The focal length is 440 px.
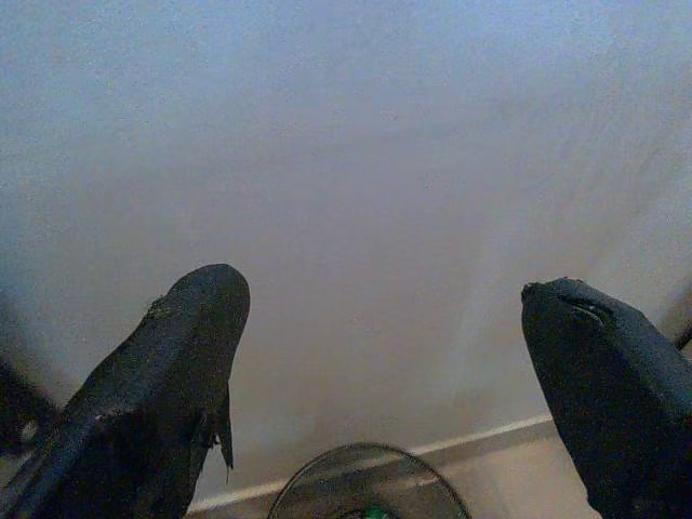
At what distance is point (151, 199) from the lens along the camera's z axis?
11.00 inches

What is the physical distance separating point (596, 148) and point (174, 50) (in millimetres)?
313

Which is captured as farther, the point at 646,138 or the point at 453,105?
the point at 646,138

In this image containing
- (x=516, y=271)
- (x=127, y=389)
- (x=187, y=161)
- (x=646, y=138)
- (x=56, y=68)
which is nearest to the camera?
(x=127, y=389)

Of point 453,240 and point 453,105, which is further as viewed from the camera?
point 453,240

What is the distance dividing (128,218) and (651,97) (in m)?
0.38

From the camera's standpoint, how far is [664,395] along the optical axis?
0.06 m

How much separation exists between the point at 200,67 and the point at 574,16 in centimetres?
21.9

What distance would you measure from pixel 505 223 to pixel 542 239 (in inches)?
2.21

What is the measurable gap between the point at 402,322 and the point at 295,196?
0.22 meters

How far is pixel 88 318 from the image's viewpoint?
34.6 centimetres

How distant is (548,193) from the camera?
0.38 meters

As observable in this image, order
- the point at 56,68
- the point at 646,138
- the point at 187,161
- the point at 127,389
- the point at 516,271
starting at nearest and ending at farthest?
the point at 127,389 → the point at 56,68 → the point at 187,161 → the point at 646,138 → the point at 516,271

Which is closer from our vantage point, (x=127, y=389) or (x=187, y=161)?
(x=127, y=389)

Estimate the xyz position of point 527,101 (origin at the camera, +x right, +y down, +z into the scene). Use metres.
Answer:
(0.120, -0.107, 0.298)

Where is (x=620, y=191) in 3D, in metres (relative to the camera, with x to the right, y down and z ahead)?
(0.245, -0.061, 0.397)

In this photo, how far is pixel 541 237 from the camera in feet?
1.37

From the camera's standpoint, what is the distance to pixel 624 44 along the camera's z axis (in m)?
0.28

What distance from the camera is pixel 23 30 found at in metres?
0.20

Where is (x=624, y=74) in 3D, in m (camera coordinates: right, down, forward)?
(0.189, -0.128, 0.302)

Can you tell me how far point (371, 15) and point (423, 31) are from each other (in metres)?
0.03

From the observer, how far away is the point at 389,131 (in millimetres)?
286

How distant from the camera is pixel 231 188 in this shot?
0.29 meters
